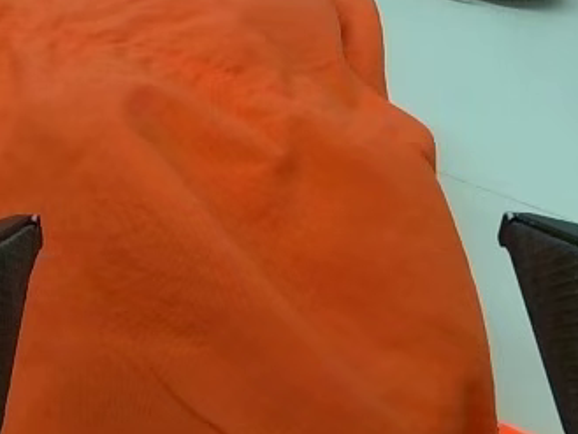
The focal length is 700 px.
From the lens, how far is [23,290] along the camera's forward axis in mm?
96

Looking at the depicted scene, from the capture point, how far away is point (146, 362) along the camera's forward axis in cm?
13.5

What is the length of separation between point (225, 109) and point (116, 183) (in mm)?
48

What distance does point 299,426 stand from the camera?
0.131m

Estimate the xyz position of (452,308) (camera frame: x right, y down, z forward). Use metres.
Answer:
(0.037, 0.021, 0.168)

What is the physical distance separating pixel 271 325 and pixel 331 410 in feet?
0.063

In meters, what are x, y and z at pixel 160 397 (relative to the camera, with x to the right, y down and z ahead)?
(-0.024, 0.035, 0.132)

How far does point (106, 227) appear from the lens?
0.151m

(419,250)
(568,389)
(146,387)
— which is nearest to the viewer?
(568,389)

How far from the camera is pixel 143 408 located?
0.428ft

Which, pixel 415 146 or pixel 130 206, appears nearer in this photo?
pixel 130 206

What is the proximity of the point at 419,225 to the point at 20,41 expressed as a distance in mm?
133

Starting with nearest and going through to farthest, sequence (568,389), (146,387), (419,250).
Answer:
(568,389)
(146,387)
(419,250)

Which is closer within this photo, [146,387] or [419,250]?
[146,387]

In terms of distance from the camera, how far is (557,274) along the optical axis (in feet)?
0.315

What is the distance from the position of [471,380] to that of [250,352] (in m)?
0.052

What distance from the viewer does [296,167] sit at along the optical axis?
184mm

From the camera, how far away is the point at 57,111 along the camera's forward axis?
0.175 metres

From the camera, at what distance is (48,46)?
0.206 meters

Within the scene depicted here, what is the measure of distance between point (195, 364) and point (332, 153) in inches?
2.98

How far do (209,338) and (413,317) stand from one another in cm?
5.2

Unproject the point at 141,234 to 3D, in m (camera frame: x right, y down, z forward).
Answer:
(-0.032, 0.004, 0.148)
